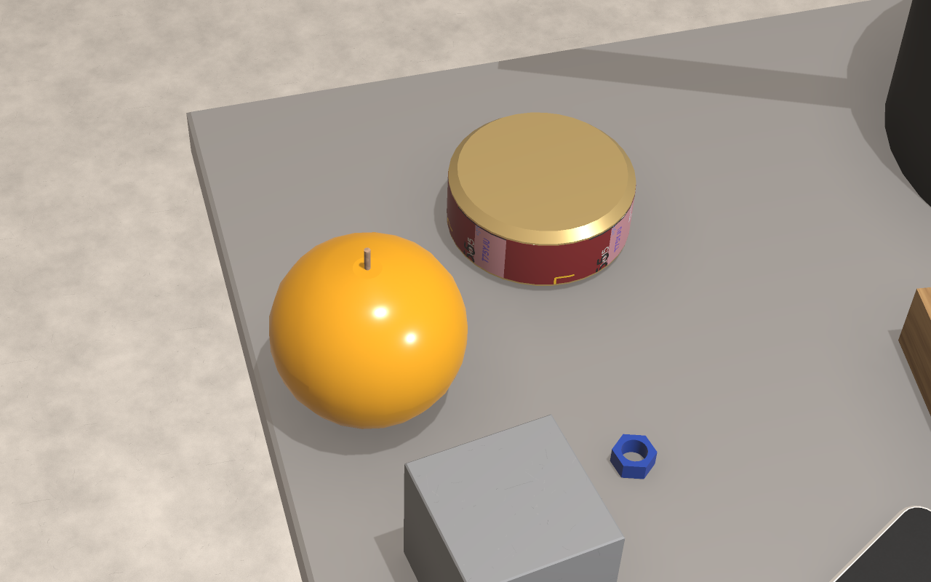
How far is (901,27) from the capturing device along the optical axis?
2.835 ft

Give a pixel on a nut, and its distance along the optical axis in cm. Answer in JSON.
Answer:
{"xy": [636, 447], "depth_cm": 66.8}

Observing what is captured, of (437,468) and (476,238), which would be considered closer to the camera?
(437,468)

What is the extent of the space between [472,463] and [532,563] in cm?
4.7

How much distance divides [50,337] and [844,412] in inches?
54.45

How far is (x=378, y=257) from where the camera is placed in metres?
0.638

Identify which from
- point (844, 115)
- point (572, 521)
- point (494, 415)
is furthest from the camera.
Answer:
point (844, 115)

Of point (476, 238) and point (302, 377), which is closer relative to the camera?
point (302, 377)

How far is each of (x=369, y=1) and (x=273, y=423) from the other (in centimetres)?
174.5

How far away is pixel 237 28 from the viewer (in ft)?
7.550

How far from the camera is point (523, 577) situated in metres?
0.562

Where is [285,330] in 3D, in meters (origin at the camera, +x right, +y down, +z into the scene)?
(-0.070, 0.016, 0.636)

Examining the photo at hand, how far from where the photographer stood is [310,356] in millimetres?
629

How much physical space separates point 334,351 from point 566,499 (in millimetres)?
109

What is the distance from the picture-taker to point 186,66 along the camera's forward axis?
224.3 cm

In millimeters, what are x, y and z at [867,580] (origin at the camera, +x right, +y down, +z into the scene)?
(154, 111, 624)

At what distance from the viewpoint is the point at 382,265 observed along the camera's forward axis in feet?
2.085

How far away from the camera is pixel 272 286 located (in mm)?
726
